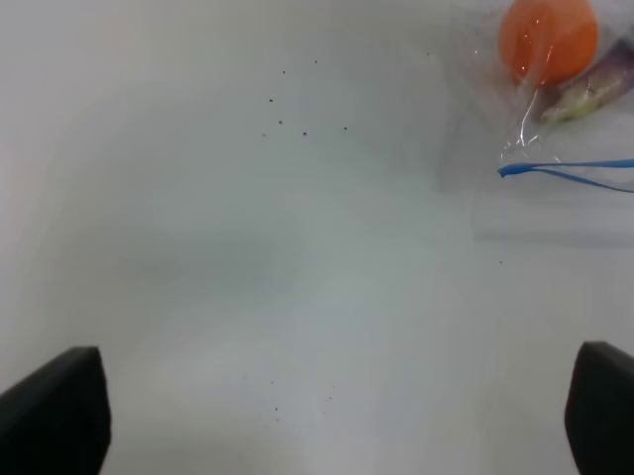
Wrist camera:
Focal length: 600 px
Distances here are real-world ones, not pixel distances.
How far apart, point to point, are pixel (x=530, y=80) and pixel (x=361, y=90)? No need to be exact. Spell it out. ten centimetres
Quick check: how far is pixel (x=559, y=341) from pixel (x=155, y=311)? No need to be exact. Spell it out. twenty-three centimetres
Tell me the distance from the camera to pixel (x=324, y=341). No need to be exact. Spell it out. thirty-five centimetres
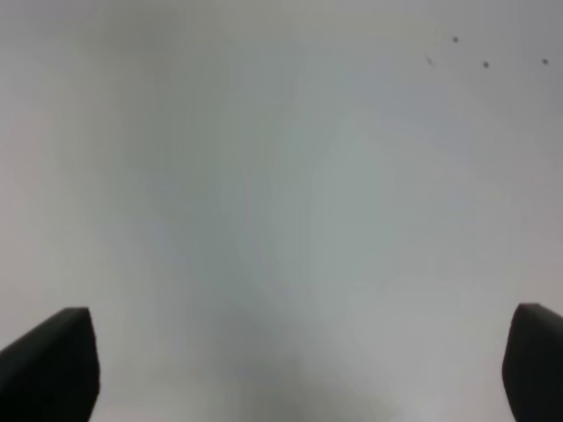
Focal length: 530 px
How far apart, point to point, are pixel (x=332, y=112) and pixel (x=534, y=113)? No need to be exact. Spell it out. eight centimetres
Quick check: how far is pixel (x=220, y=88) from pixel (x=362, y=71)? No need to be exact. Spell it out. six centimetres
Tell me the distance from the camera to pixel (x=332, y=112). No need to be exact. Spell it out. twenty-three centimetres
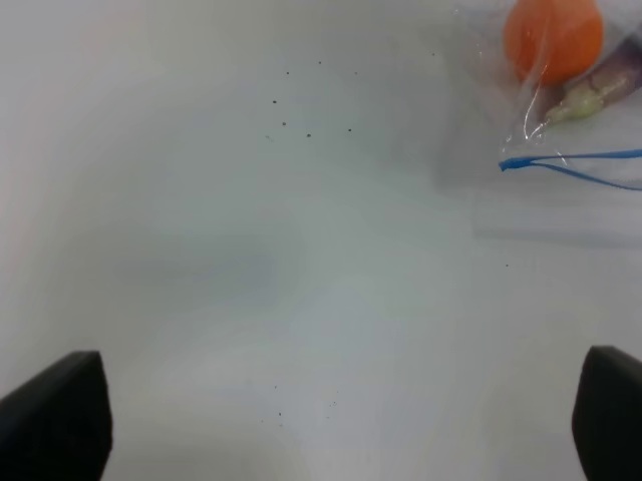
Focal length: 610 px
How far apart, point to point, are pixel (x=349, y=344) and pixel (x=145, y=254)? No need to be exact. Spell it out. thirteen centimetres
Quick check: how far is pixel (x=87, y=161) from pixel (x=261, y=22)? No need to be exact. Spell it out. fourteen centimetres
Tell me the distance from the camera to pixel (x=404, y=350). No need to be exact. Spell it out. thirty-five centimetres
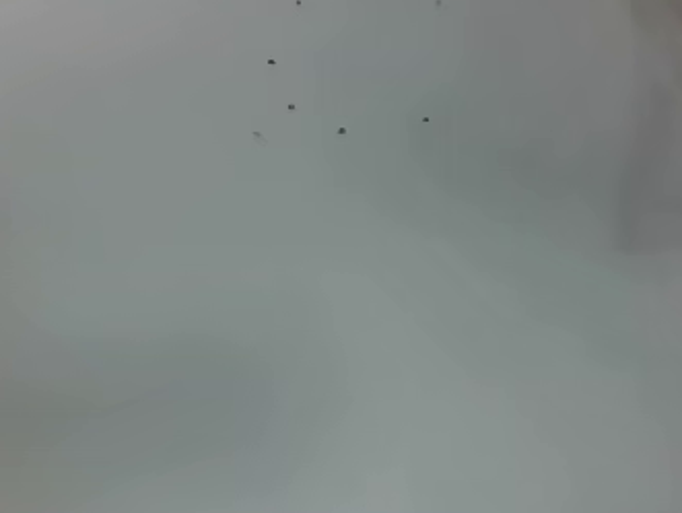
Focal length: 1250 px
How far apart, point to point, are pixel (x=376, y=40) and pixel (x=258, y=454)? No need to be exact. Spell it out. thirteen centimetres
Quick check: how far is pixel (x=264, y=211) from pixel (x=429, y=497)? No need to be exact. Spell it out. ten centimetres
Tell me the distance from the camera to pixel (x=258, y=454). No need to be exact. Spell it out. thirty-six centimetres
